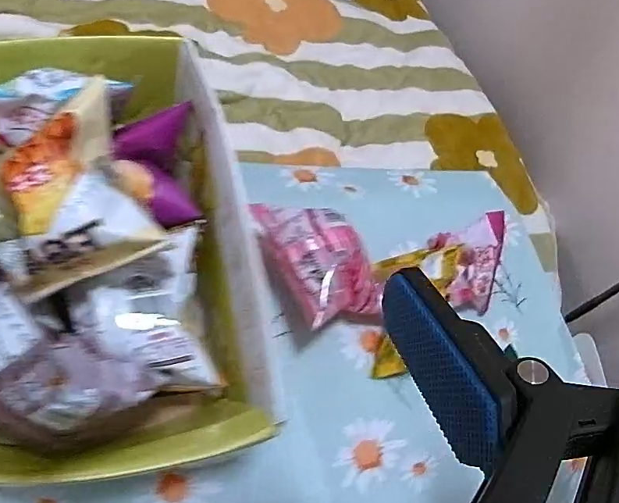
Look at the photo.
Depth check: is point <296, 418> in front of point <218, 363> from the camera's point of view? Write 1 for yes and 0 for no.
0
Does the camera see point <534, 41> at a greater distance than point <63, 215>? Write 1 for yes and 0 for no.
1
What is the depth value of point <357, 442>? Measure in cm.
34.3 centimetres.
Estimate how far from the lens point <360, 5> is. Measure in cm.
103.4 centimetres.
